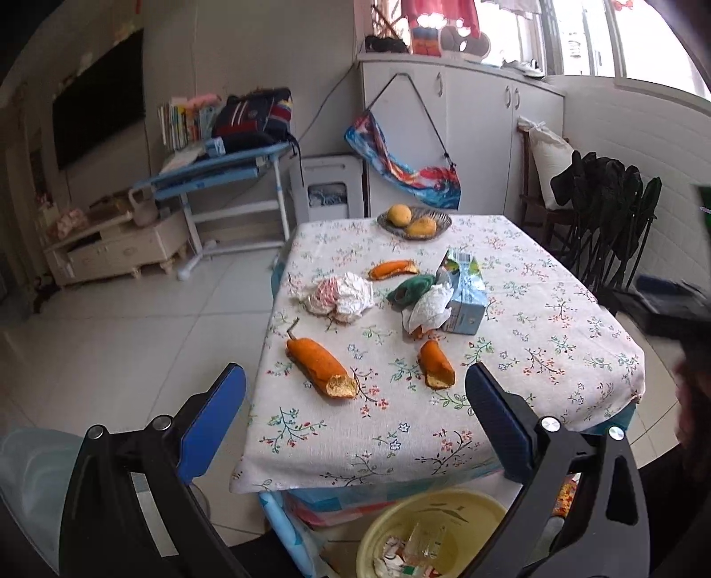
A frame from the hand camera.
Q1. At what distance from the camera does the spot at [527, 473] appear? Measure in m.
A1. 0.052 m.

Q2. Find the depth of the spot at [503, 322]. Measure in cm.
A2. 30.9 cm.

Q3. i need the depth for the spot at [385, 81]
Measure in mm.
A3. 998 mm.

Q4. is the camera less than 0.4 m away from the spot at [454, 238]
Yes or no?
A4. No.

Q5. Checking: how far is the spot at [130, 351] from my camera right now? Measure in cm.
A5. 85.4 cm.

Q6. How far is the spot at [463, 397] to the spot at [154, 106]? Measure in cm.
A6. 204.4 cm.

